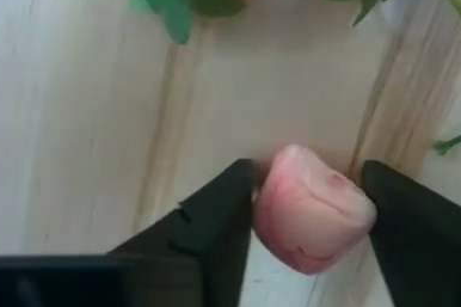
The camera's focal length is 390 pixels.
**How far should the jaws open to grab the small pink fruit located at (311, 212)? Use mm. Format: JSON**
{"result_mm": 26}

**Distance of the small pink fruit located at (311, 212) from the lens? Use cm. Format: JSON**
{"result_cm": 8.6}

